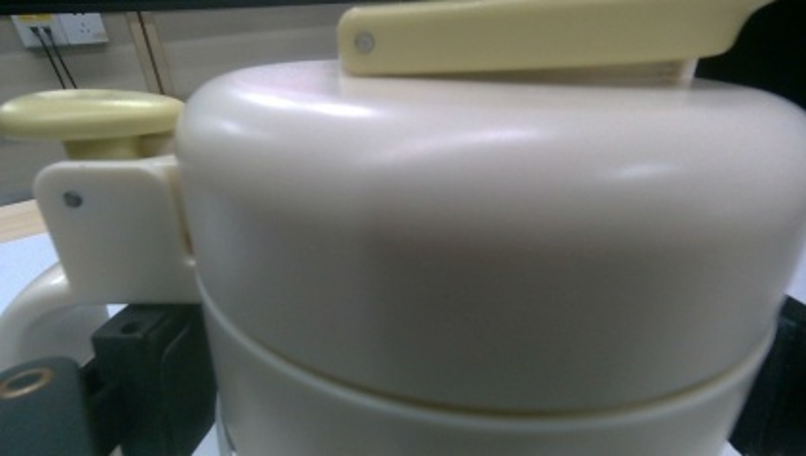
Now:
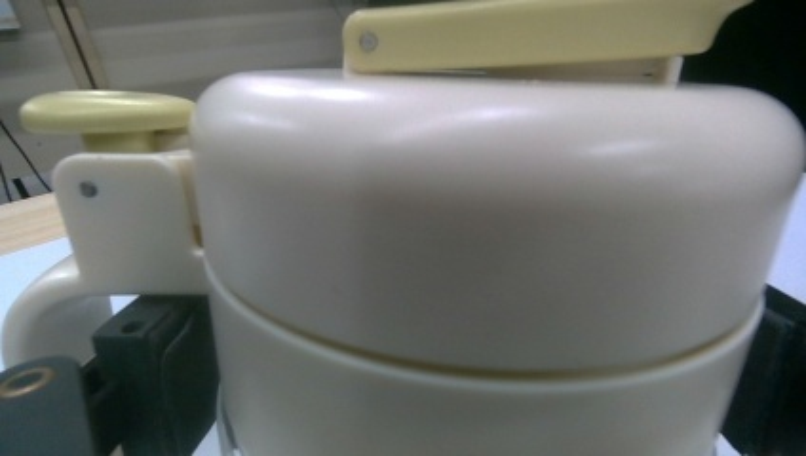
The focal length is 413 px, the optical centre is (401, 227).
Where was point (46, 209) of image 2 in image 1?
hidden
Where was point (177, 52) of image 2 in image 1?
[232, 62]
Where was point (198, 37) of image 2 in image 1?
[251, 48]
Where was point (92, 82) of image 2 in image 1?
[160, 88]
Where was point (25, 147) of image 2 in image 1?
hidden
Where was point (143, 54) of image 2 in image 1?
[204, 63]
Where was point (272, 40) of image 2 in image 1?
[315, 52]
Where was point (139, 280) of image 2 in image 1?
moved
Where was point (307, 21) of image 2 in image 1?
hidden
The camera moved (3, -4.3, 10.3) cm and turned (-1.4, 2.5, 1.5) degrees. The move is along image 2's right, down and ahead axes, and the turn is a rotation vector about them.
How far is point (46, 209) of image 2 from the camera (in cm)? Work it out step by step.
Same point in image 1: hidden, so can't triangulate
Estimated depth: about 26.8 cm
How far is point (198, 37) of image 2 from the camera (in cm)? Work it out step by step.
Same point in image 1: (251, 48)
Lens distortion: small
Corrected for the turn = (251, 48) rotated by (1.4, -2.5, -1.5) degrees = (224, 37)
Parallax in x = 224 - 198 = 26 px
Pixels from centre = 224 - 401 = -177 px
Depth = (focal length * move right - pixels from centre * move ahead) / parallax = (413 * 3 - (-177) * 10.3) / 26 = (1239 - (-1823.1)) / 26 = 3062.1 / 26 = 117.8 cm
